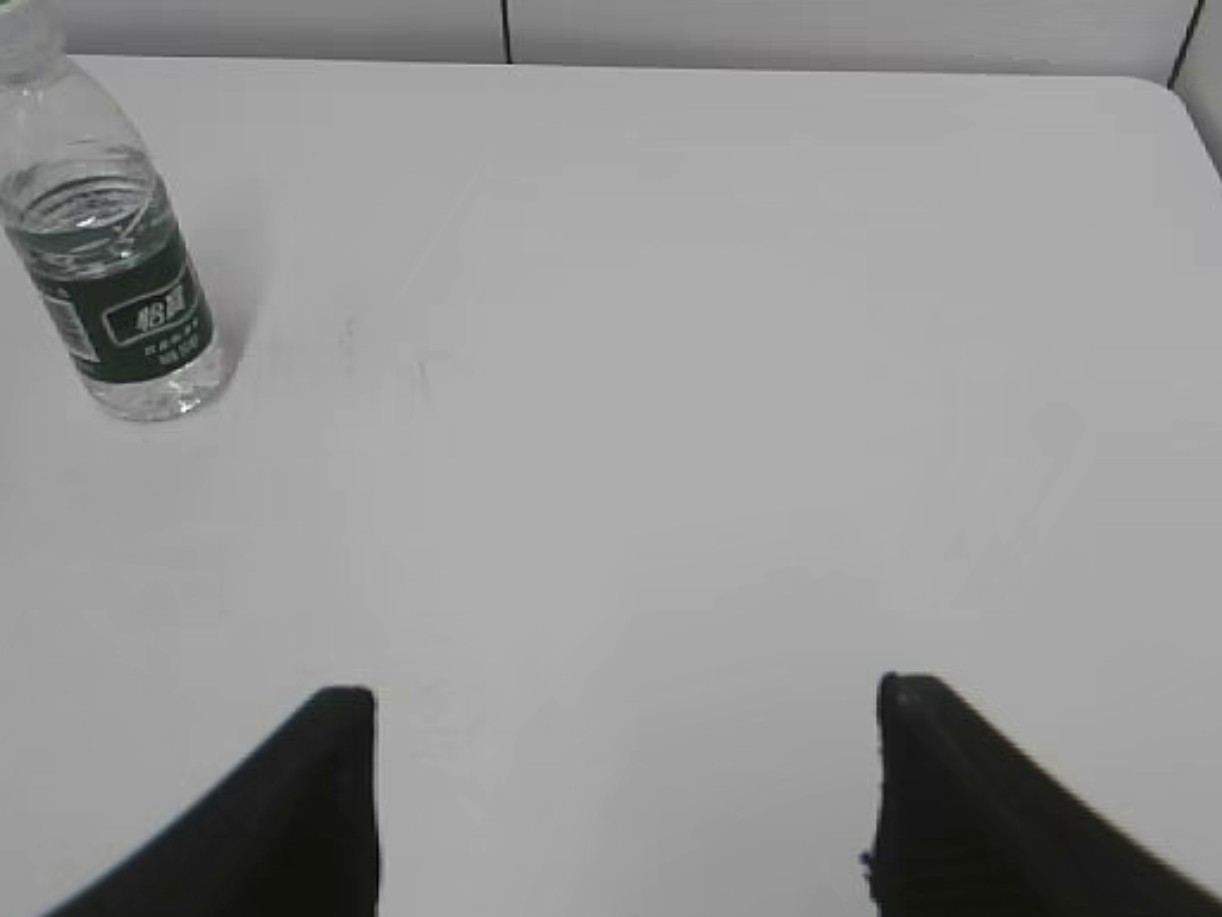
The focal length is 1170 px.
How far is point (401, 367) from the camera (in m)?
0.515
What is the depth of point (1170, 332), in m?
0.531
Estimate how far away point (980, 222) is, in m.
0.585
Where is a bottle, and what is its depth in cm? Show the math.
Pixel: (110, 265)
Edge pixels: (8, 237), (152, 162)
Size in the image = sqrt((152 - 8)^2 + (237 - 162)^2) = 162 px
Real size: about 5.6 cm
Depth = focal length * real size / size in the image = 1170 * 5.6 / 162 = 40.4 cm
